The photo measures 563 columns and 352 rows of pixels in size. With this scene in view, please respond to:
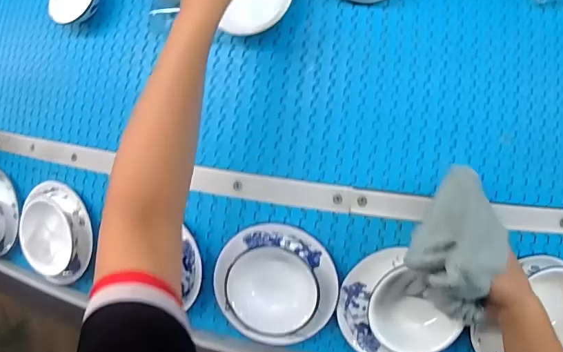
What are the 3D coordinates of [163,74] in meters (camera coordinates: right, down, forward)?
(-0.106, -0.089, 0.365)

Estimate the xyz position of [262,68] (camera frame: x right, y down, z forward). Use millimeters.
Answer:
(-24, -137, 537)

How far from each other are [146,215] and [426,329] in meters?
0.337

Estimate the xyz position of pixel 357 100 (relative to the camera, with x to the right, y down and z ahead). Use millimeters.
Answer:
(92, -92, 510)

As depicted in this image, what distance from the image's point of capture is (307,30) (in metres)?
0.523

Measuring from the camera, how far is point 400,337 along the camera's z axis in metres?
0.463

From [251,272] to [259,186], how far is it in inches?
4.26

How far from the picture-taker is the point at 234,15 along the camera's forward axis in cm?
52.6

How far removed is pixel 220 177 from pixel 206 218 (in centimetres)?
5.7

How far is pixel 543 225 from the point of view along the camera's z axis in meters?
0.458

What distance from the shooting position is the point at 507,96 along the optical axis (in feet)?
1.540

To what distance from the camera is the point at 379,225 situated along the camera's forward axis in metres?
0.506

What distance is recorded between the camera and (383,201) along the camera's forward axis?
19.88 inches

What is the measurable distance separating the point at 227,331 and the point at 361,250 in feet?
0.683

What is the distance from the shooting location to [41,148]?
62.2 centimetres

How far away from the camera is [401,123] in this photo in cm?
50.0
